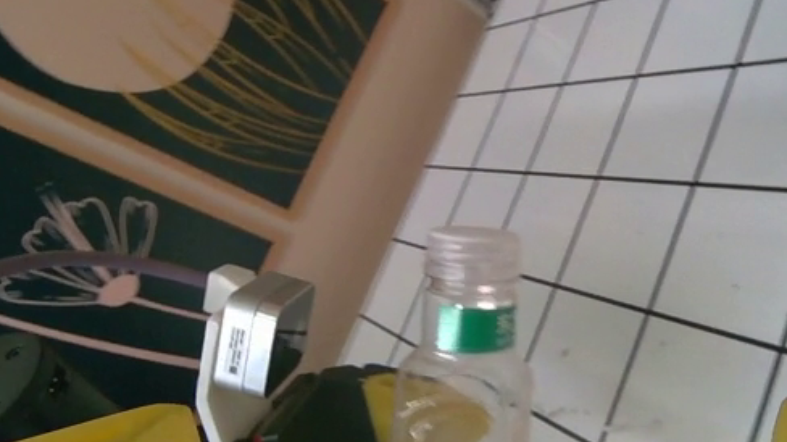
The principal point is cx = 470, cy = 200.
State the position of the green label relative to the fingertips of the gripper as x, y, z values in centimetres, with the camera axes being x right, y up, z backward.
(-0.4, -1.8, -16.4)

